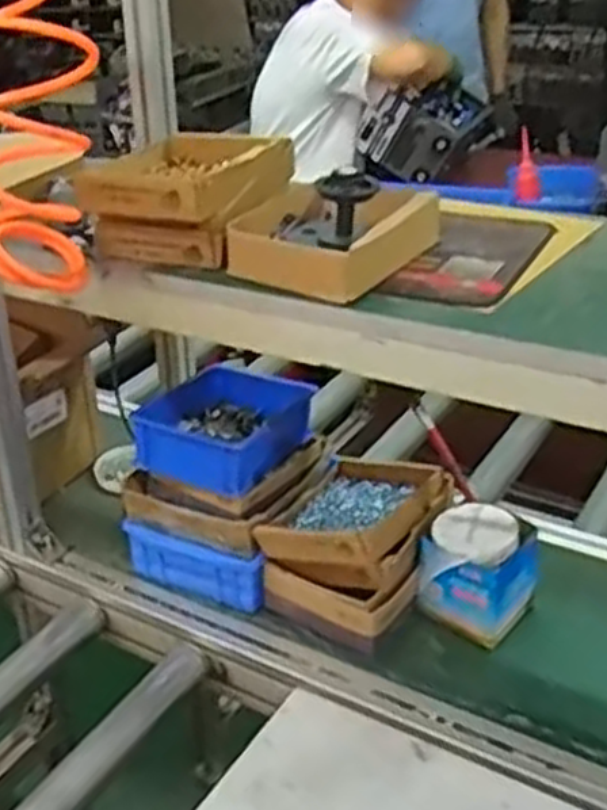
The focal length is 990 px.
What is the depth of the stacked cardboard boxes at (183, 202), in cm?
102.2
